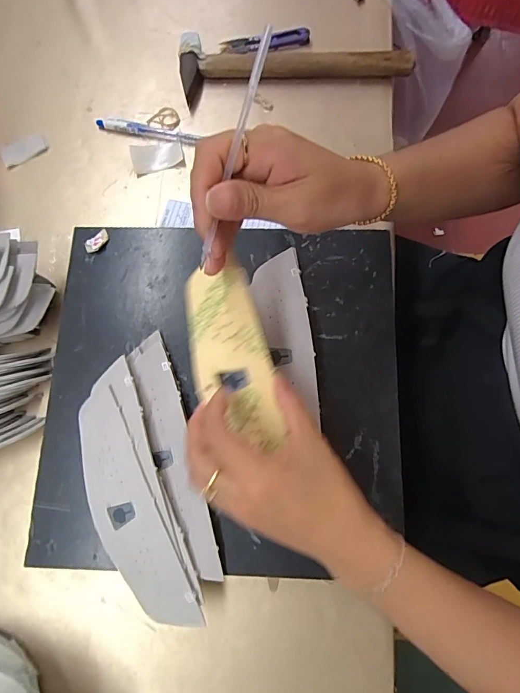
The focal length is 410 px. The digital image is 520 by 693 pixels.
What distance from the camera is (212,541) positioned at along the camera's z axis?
317 mm

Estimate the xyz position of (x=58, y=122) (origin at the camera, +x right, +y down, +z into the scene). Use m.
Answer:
(-0.225, -0.249, 0.461)

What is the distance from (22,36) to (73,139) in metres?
0.165

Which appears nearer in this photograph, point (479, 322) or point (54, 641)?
point (54, 641)

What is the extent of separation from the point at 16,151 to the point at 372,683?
606 mm

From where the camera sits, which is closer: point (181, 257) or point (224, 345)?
point (224, 345)

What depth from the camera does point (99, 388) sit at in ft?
1.142

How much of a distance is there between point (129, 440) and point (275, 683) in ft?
0.747

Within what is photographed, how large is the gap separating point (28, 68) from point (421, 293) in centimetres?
53.6

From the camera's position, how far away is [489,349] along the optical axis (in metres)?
0.378

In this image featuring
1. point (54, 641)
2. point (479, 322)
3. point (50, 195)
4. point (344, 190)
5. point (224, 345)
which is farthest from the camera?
point (50, 195)

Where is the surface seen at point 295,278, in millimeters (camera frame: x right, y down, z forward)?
(31, -59, 362)

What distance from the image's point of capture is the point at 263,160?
0.226 m

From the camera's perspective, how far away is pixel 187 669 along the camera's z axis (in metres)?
0.327

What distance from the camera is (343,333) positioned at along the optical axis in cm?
36.6

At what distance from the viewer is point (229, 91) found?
0.464 metres

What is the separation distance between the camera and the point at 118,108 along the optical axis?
0.461m

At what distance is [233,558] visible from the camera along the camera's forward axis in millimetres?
331

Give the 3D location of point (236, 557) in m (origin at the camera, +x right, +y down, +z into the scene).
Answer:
(-0.019, 0.171, 0.332)

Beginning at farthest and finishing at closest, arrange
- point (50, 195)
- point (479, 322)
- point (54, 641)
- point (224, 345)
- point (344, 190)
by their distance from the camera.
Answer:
point (50, 195) > point (479, 322) > point (54, 641) > point (224, 345) > point (344, 190)

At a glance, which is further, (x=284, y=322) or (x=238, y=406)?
(x=284, y=322)

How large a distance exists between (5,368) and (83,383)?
0.214ft

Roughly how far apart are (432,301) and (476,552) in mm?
270
